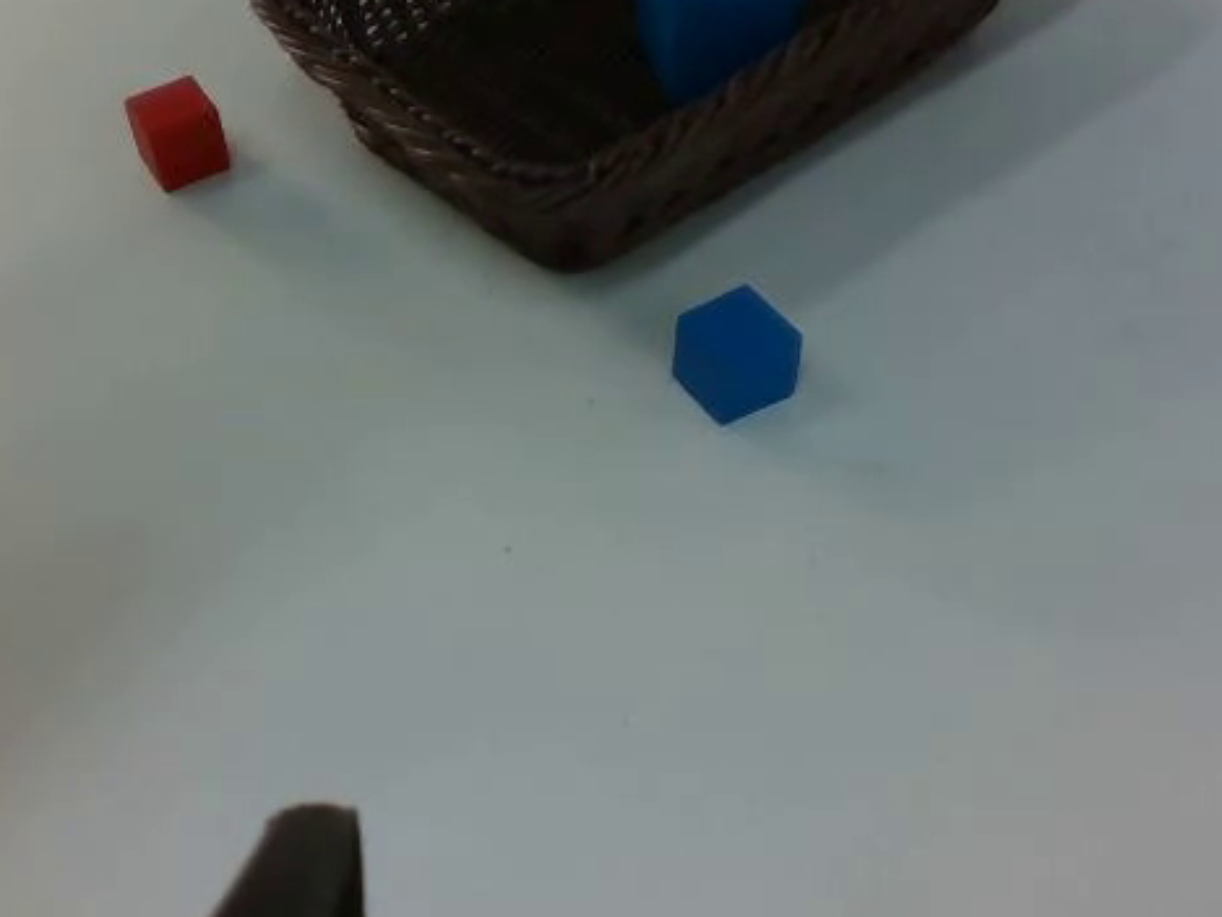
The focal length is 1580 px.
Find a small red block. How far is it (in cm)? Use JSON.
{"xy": [173, 115], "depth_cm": 61.2}
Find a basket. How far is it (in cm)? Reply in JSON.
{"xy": [457, 3], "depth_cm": 65.7}
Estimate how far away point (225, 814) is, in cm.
44.2
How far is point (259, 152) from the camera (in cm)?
63.9
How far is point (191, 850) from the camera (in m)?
0.43
